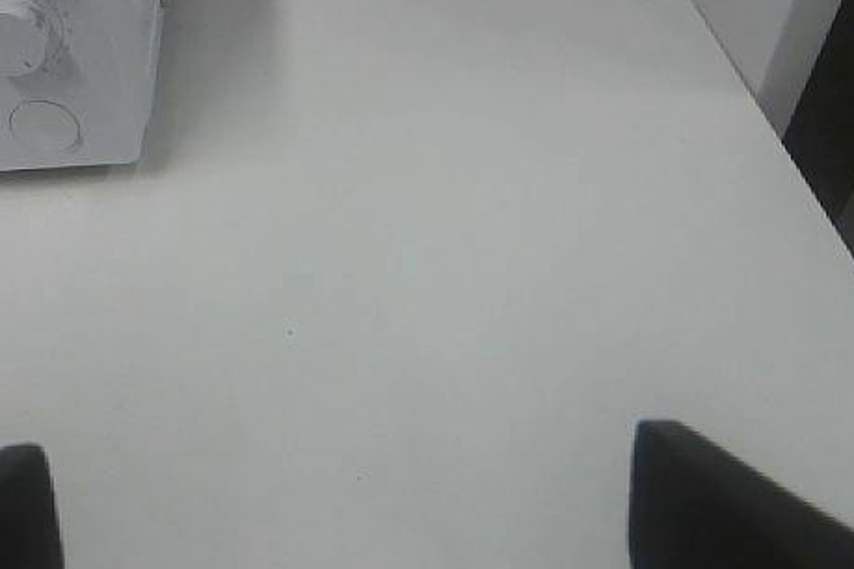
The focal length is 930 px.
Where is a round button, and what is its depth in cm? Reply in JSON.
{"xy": [43, 125], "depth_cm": 49.9}
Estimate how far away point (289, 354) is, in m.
0.446
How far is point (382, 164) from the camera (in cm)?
54.6
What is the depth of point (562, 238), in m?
0.507
